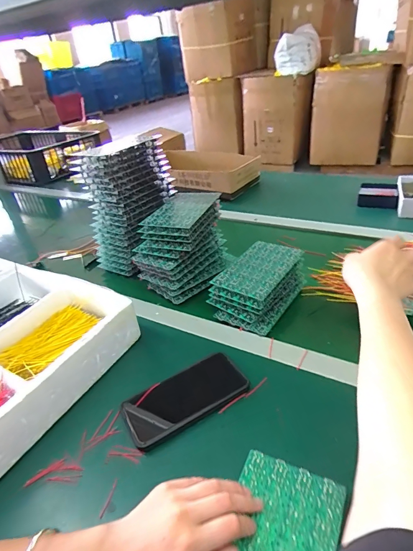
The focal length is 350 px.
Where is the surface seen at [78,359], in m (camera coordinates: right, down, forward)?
(-0.177, 0.116, 0.477)

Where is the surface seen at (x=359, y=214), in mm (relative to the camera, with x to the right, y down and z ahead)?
(422, -169, 959)

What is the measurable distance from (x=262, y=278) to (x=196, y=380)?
0.705 ft

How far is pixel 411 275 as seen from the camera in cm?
42.0

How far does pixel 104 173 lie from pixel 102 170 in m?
0.013

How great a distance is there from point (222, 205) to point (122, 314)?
0.644 m

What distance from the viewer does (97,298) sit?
1.970 ft

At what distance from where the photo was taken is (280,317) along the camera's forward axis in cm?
60.6

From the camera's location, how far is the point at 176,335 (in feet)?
1.953

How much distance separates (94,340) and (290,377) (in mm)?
285

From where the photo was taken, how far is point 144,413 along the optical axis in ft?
1.498

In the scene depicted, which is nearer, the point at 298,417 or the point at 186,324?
the point at 298,417

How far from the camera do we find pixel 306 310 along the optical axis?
62.3 cm

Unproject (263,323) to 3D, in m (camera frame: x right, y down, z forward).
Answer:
(0.095, 0.081, 0.581)

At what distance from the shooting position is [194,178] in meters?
1.149

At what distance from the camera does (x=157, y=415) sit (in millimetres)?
454

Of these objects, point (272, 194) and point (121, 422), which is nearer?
point (121, 422)

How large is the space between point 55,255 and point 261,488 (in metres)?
0.772

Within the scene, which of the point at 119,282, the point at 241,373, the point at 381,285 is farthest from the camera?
the point at 119,282

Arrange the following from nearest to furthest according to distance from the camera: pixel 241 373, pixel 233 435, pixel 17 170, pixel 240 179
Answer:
pixel 233 435, pixel 241 373, pixel 240 179, pixel 17 170

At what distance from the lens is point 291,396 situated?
467 millimetres

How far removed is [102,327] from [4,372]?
13.9 cm

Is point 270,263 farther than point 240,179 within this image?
No
